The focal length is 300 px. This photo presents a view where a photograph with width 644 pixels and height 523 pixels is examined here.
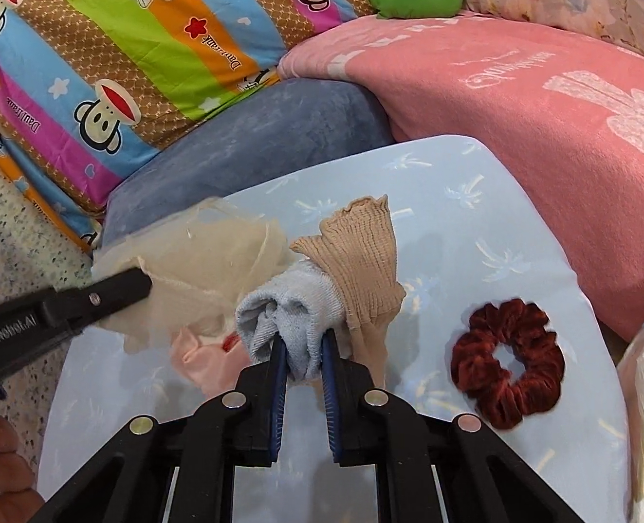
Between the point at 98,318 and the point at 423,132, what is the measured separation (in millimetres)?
549

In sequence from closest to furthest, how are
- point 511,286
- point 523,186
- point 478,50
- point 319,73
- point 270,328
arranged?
point 270,328, point 511,286, point 523,186, point 478,50, point 319,73

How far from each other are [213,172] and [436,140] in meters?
0.418

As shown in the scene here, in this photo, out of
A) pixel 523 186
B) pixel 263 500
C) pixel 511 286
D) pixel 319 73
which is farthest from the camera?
pixel 319 73

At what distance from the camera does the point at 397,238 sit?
266mm

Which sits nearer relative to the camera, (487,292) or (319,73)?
(487,292)

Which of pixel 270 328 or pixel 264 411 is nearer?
pixel 264 411

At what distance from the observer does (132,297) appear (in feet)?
0.422

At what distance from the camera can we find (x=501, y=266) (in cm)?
21.1

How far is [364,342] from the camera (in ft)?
0.379

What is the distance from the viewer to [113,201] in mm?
707

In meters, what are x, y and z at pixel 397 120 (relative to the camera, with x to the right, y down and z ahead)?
(0.158, -0.289, 0.559)

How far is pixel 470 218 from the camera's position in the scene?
0.251 metres

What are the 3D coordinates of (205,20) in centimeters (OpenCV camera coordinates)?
(-31.1, -68.1, 59.4)

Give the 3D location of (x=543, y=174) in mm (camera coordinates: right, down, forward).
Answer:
(279, -110, 291)

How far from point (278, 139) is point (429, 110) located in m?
0.304

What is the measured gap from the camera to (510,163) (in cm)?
33.7

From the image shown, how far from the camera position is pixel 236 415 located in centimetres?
6.8

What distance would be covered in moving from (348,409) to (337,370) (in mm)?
18

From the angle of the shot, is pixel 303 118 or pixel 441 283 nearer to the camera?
pixel 441 283

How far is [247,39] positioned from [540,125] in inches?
32.25

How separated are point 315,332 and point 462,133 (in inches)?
16.74

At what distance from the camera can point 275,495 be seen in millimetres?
157
